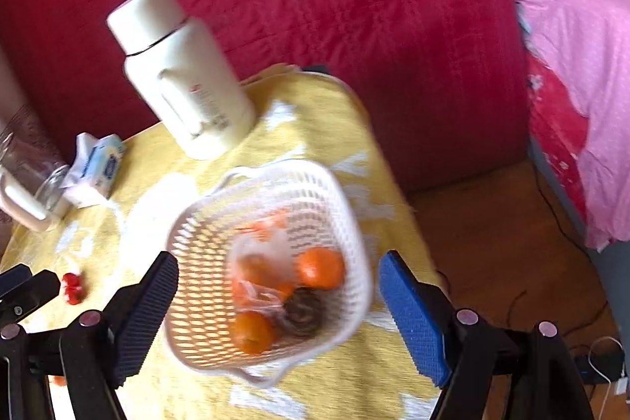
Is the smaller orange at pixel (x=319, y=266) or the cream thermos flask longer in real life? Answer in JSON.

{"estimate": "cream thermos flask"}

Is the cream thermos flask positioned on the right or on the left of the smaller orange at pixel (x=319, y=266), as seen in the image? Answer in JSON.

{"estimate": "left"}

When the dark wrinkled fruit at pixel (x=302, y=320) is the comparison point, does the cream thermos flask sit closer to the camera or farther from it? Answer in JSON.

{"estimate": "farther"}

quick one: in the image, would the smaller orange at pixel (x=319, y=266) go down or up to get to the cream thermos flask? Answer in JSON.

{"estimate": "up"}

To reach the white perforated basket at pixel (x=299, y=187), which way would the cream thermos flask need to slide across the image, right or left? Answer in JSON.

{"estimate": "right"}

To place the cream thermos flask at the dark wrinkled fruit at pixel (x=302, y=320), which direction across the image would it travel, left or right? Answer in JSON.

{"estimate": "right"}

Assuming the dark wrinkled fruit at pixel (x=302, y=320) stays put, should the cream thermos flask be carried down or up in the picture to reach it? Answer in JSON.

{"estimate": "down"}

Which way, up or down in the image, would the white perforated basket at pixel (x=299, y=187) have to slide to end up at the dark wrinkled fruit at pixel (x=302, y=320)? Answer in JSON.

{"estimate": "down"}

